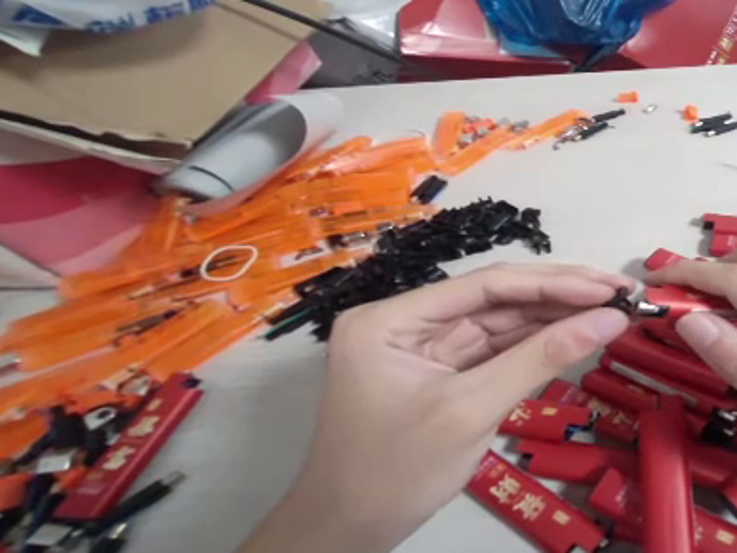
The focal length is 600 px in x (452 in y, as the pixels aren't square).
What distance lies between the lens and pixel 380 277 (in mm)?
409

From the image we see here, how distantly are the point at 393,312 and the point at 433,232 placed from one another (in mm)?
200

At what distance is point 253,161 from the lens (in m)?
0.476

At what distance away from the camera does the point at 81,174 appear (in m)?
0.462

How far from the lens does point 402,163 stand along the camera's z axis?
482mm

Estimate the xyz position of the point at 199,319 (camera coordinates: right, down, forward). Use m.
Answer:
(-0.082, 0.026, 0.441)

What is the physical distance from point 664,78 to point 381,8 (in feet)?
1.353

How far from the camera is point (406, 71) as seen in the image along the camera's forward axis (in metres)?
0.806

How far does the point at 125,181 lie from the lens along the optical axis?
1.608 feet

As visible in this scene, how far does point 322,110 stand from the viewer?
54.1 cm

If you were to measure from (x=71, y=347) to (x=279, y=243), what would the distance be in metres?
0.111

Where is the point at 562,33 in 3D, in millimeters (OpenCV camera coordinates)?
(188, -372, 668)

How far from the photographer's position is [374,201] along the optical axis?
1.524 feet

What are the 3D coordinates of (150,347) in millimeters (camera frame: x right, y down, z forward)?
(-99, 42, 432)

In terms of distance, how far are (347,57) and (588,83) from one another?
1.447ft

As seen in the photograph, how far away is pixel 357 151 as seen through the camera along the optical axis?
0.503 metres

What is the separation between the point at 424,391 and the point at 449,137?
329 mm
